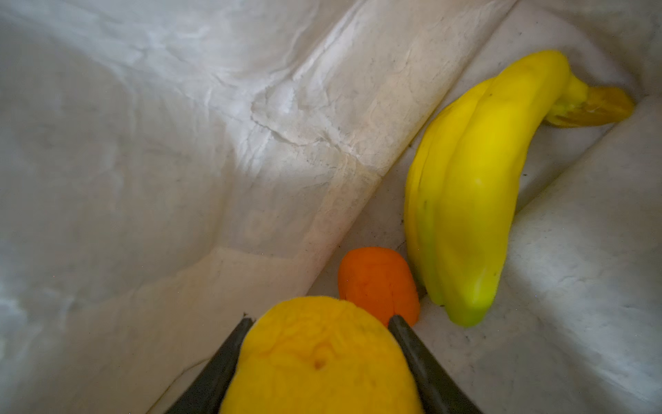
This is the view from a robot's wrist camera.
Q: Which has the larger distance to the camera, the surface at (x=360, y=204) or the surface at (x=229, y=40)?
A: The surface at (x=360, y=204).
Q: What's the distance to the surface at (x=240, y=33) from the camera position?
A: I'd estimate 7 centimetres.
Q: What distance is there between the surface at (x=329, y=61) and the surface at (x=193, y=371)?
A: Close to 18 centimetres.
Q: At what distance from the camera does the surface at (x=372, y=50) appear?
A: The depth is 12 centimetres.
